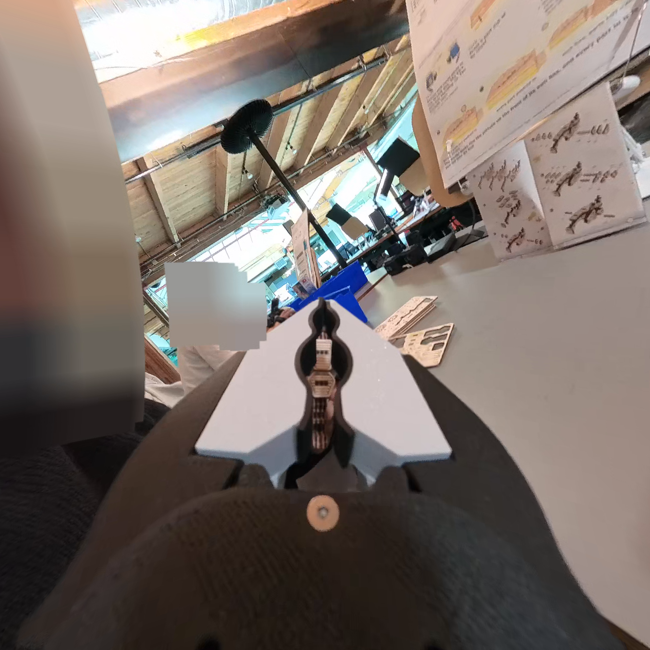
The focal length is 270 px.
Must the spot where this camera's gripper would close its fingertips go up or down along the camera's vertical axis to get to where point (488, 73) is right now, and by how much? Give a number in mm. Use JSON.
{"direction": "up", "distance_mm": 374}

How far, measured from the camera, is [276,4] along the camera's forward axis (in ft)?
7.611

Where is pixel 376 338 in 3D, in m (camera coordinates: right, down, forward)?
(0.020, 0.005, 0.102)

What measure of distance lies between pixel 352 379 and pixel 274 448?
30 millimetres

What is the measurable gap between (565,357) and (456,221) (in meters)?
2.331

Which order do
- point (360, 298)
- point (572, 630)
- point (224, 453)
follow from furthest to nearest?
point (360, 298), point (224, 453), point (572, 630)

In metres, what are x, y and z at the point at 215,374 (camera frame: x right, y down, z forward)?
(-0.034, 0.016, 0.086)

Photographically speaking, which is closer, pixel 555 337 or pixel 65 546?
pixel 65 546

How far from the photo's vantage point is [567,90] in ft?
1.148

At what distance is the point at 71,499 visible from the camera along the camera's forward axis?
20.1cm

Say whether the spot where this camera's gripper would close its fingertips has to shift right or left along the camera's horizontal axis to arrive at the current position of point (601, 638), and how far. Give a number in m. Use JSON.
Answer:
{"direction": "right", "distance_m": 0.040}

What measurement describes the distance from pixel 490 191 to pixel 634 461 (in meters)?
0.425

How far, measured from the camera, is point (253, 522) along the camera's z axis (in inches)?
1.91

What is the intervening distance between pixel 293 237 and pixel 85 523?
5.333ft

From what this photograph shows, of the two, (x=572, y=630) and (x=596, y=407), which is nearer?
(x=572, y=630)

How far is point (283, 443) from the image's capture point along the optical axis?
6.8 cm

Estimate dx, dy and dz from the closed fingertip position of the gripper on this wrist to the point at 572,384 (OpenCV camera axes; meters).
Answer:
(0.190, 0.060, 0.057)

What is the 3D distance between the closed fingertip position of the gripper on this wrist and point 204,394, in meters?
0.089

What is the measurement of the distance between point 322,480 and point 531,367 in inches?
9.47

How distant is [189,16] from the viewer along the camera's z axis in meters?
1.733

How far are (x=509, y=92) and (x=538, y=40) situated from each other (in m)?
0.055

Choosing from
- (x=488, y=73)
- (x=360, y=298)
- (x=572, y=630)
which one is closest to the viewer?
(x=572, y=630)

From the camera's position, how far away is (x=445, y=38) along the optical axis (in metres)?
0.475

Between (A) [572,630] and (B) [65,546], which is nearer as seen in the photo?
(A) [572,630]

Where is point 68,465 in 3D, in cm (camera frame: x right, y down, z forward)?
(-21.1, 11.6, 22.5)

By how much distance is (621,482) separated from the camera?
147mm

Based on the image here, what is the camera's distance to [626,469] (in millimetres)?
150
